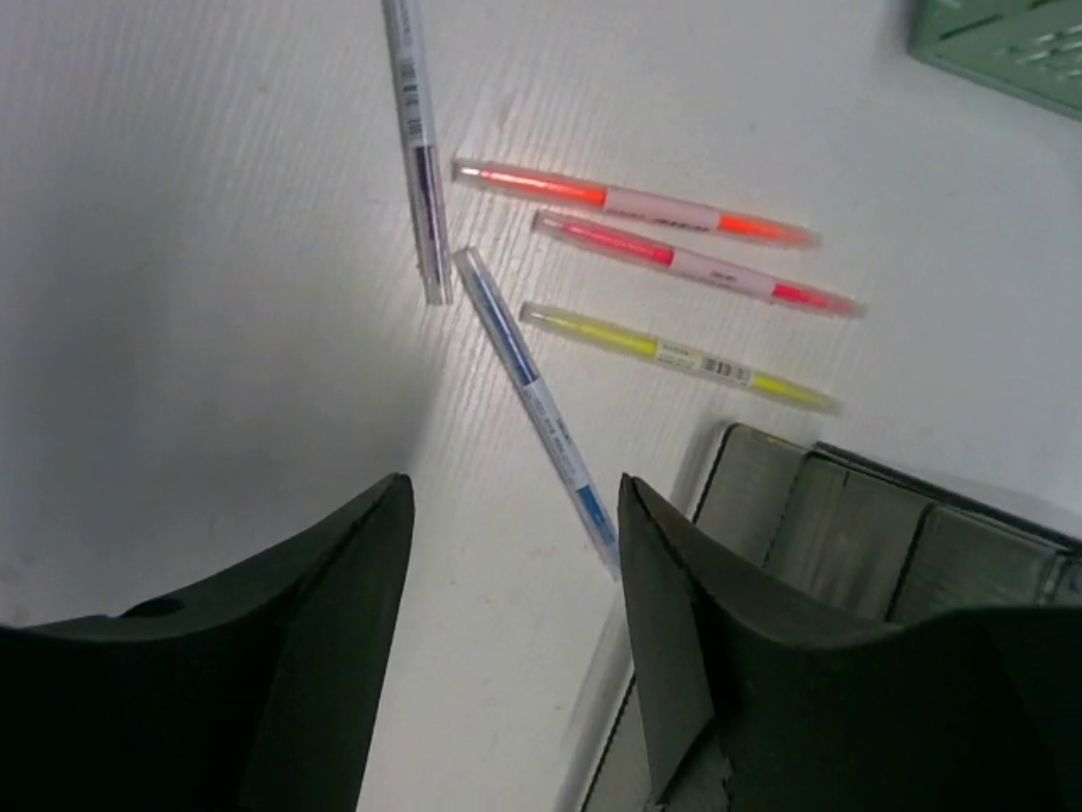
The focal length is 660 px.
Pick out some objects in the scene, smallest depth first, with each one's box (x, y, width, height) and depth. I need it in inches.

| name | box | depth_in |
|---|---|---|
| orange highlighter | [453, 159, 367, 90] | 9.1 |
| blue pen | [453, 247, 167, 333] | 9.4 |
| pink highlighter | [534, 211, 330, 105] | 9.7 |
| yellow highlighter | [521, 303, 318, 110] | 10.1 |

